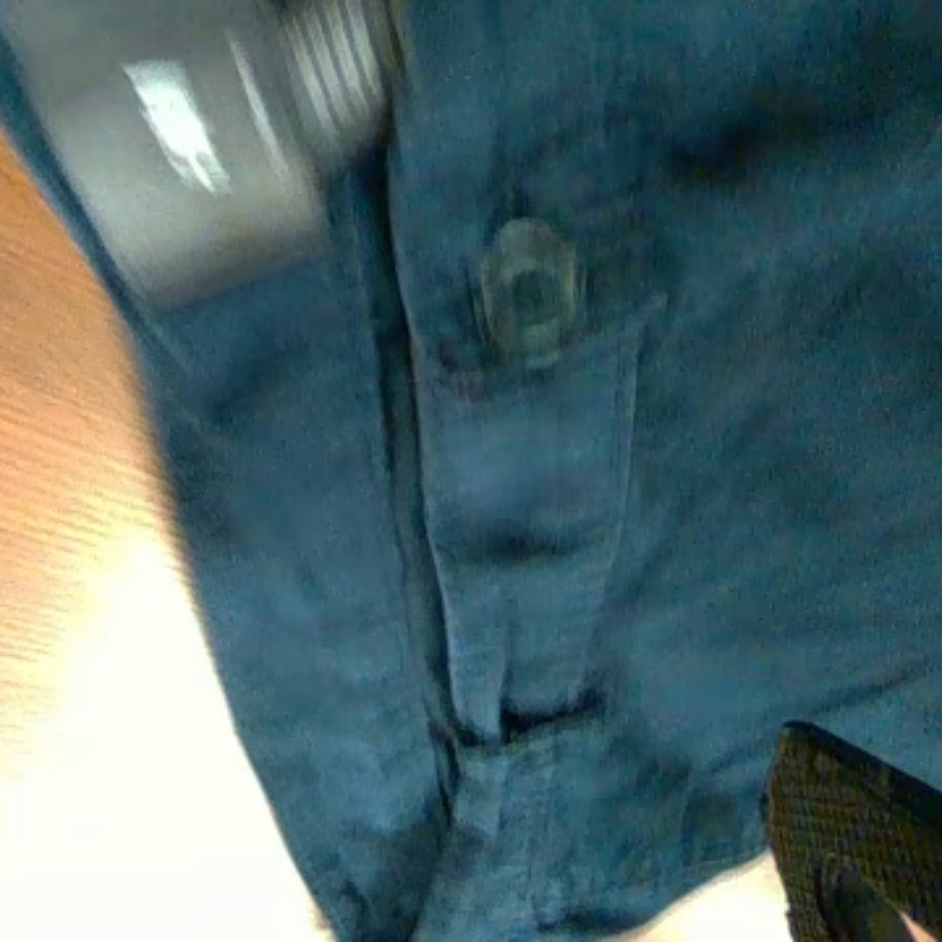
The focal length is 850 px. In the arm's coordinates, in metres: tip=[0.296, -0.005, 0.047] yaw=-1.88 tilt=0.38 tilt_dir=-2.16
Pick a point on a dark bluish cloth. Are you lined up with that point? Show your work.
Dark bluish cloth: at (820, 506)
Spot straight below the gripper: (226, 486)
Error right in the image ~ 0.146 m
Error up in the image ~ -0.036 m
Image right, in the arm's axes = (cos(yaw), sin(yaw)) = (cos(-1.88), sin(-1.88)) = (-0.304, -0.953)
Image up, in the arm's axes = (-sin(yaw), cos(yaw)) = (0.953, -0.304)
Move = error right * image right + error up * image up = 0.146 * (-0.304, -0.953) + (-0.036) * (0.953, -0.304) = (-0.079, -0.128) m
Target = tip + move = (0.296, -0.005) + (-0.079, -0.128) = (0.217, -0.133) m
Length of the move = sqrt((-0.079)**2 + (-0.128)**2) = 0.150 m
Lined up (within 0.02 m)? 0.150 >= 0.02, so no
